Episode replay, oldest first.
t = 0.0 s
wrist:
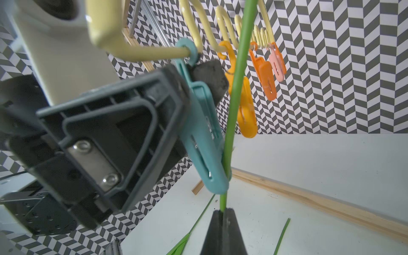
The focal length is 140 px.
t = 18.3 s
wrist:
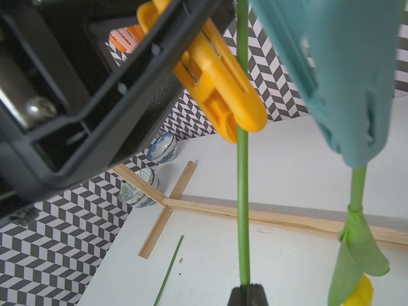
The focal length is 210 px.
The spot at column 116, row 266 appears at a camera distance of 22.3 in.
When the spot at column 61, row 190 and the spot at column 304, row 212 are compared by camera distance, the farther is the spot at column 304, row 212.
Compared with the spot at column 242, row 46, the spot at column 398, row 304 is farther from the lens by 4.8 in.
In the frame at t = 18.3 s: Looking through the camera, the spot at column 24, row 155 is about 2.8 in away.
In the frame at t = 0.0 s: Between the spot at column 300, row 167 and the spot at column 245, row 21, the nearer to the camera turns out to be the spot at column 245, row 21.
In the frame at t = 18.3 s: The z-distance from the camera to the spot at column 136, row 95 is 2.9 in.
